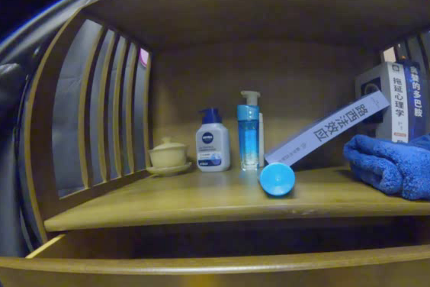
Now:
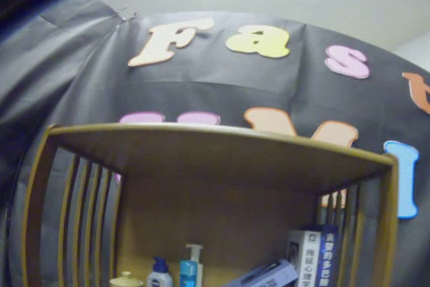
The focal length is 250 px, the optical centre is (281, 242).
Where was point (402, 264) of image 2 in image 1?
out of view
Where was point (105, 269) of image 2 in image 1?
[139, 146]
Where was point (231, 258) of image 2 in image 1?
[295, 107]
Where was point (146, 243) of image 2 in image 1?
[188, 106]
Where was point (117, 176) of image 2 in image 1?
[145, 54]
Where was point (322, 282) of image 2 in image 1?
[416, 112]
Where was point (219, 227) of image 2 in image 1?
[276, 78]
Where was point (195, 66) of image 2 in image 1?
out of view
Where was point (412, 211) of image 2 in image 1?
out of view
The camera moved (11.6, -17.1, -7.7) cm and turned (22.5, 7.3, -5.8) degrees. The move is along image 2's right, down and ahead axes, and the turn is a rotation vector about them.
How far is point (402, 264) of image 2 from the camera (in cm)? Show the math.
In image 1: out of view, so can't triangulate
Estimated depth: about 77.2 cm
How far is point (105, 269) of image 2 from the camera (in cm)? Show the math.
In image 1: (139, 146)
Lens distortion: too large to triangulate
Estimated depth: about 51.7 cm
